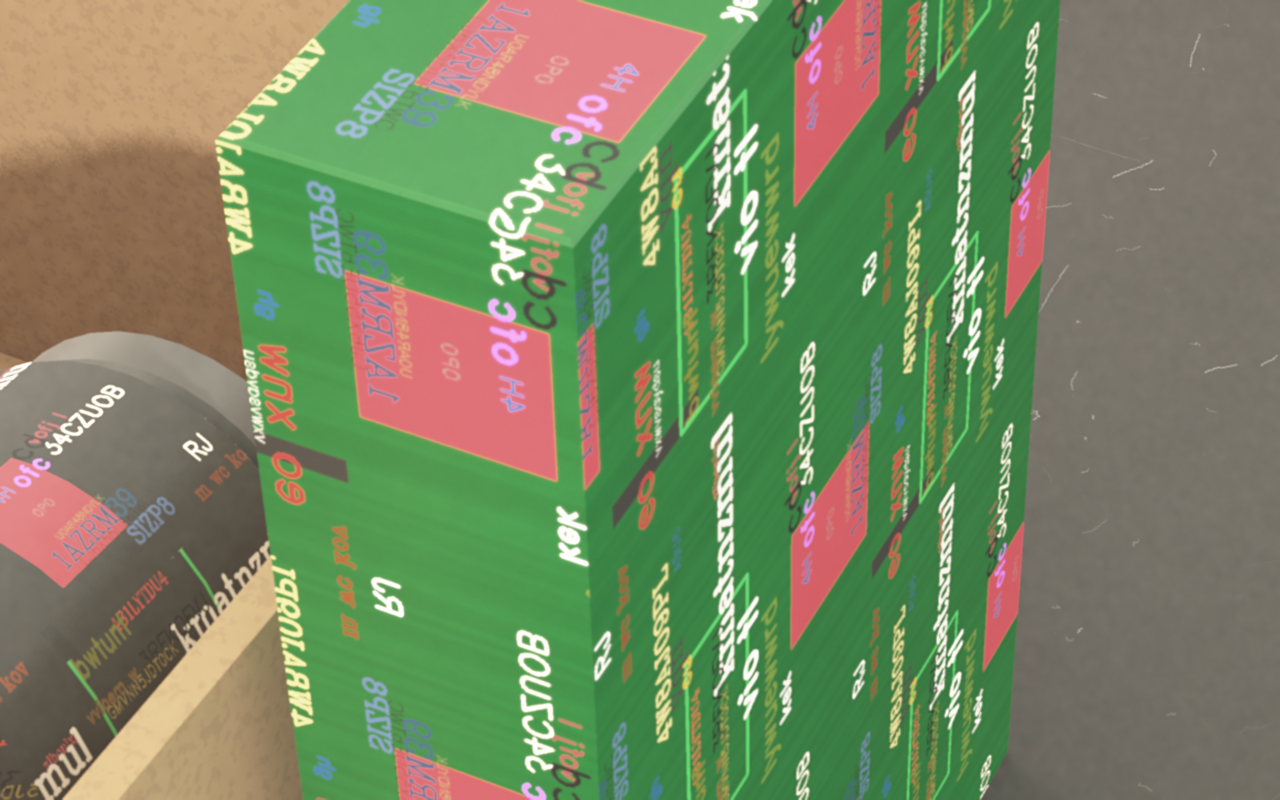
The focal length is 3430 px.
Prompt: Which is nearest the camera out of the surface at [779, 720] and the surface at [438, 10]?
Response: the surface at [438, 10]

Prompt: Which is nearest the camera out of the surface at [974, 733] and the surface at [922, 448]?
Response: the surface at [922, 448]

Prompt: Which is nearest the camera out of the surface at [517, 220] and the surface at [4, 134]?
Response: the surface at [517, 220]

